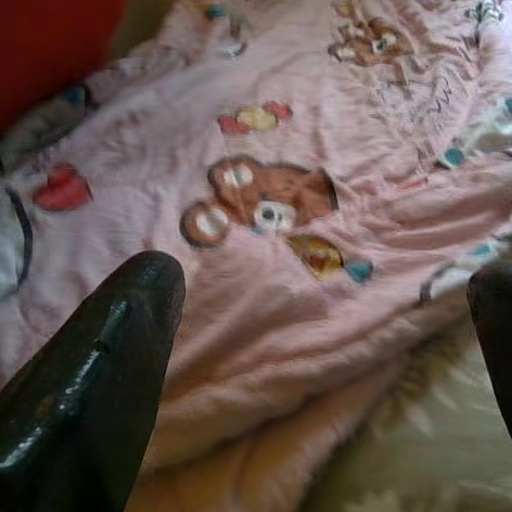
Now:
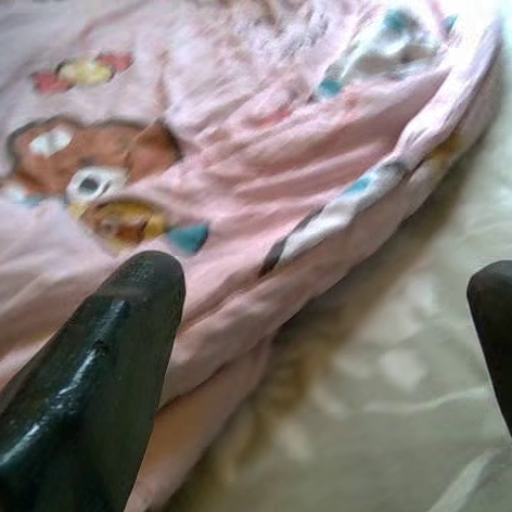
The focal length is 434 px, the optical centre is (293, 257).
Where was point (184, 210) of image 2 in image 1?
[353, 250]
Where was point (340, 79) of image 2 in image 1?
[464, 148]
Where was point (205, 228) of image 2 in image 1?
[369, 265]
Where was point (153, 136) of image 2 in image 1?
[316, 182]
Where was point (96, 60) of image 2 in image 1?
[263, 108]
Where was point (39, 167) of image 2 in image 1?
[234, 197]
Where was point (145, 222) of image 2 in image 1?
[329, 256]
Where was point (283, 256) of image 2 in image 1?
[432, 296]
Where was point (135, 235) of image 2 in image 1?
[319, 265]
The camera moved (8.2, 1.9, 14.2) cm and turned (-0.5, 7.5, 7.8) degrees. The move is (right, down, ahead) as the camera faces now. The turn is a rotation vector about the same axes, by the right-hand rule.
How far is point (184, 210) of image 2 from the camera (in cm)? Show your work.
Same point in image 1: (353, 250)
Lens distortion: small
With the camera's turn undone = (353, 250) rotated by (0.5, -7.5, -7.8) degrees = (294, 242)
Disparity in x = 294 − 184 = 110 px
Pixels from centre = 294 − 293 = 1 px
Depth = (focal length × move right − pixels from centre × move ahead) / disparity = (434 × 8.2 − 1 × 14.2) / 110 = (3558.8 − 14.2) / 110 = 3544.6 / 110 = 32.2 cm
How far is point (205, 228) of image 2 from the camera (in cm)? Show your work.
Same point in image 1: (369, 265)
Lens distortion: small
With the camera's turn undone = (369, 265) rotated by (0.5, -7.5, -7.8) degrees = (312, 255)
Disparity in x = 312 − 205 = 107 px
Pixels from centre = 312 − 293 = 19 px
Depth = (focal length × move right − pixels from centre × move ahead) / disparity = (434 × 8.2 − 19 × 14.2) / 107 = (3558.8 − 269.8) / 107 = 3289 / 107 = 30.7 cm
